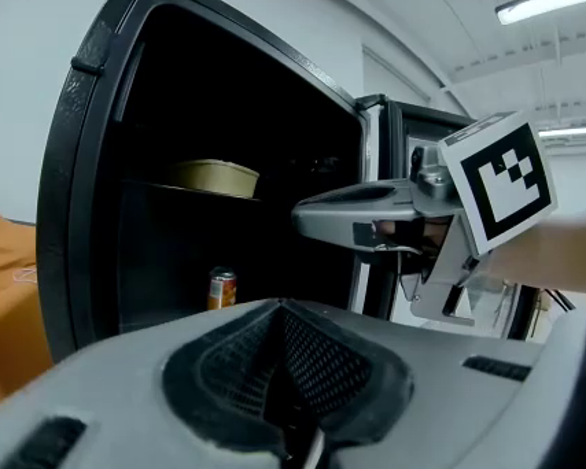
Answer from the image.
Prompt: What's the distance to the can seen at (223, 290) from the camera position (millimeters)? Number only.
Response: 408

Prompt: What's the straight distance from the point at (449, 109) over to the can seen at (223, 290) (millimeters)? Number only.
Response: 3723

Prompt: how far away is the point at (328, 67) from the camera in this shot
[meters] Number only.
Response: 1.172

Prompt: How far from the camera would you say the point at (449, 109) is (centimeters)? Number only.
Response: 236.5

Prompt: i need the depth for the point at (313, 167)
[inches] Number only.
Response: 12.5

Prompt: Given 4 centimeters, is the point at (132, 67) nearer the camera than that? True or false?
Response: false

